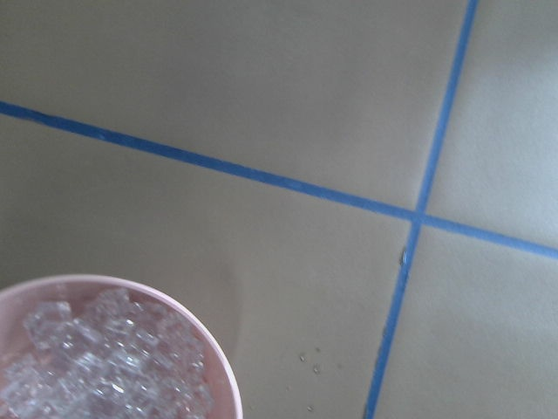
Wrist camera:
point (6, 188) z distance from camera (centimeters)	32
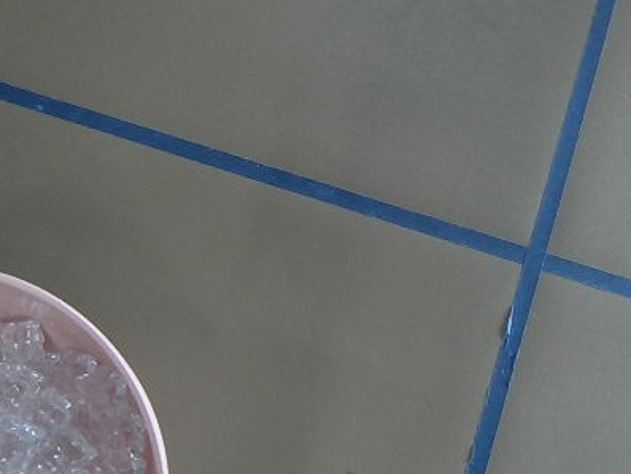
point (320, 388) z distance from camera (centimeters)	39
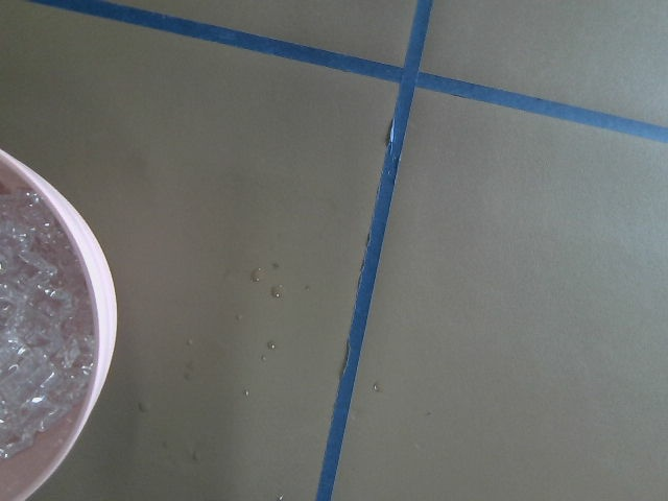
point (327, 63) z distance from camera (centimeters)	31
